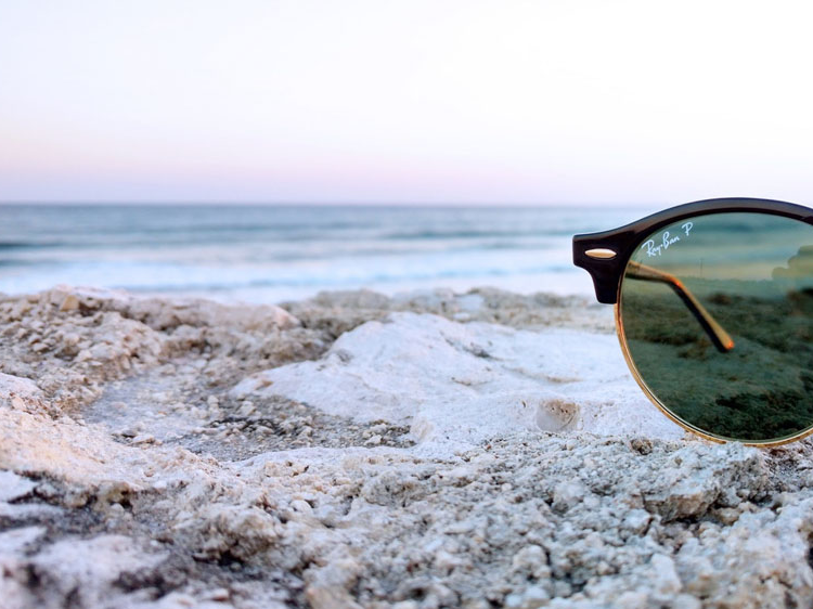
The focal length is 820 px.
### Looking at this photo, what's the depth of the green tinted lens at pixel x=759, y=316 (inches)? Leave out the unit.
6.9

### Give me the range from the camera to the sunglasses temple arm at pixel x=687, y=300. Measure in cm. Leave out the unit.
17.9

